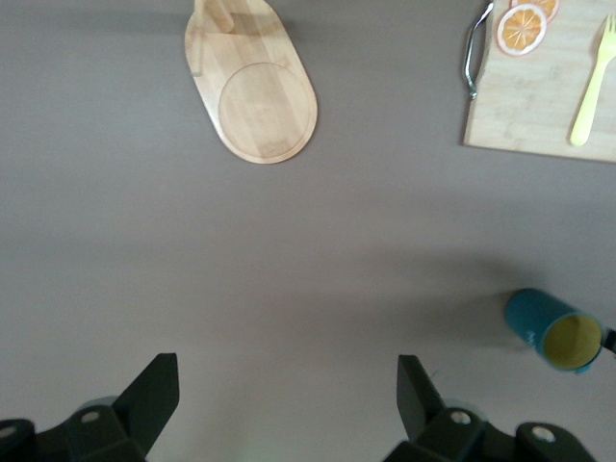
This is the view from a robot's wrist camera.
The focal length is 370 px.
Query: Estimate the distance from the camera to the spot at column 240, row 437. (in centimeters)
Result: 60.9
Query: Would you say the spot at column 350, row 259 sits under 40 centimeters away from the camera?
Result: no
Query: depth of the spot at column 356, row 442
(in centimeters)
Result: 61.3
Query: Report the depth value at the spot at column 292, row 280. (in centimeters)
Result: 55.1
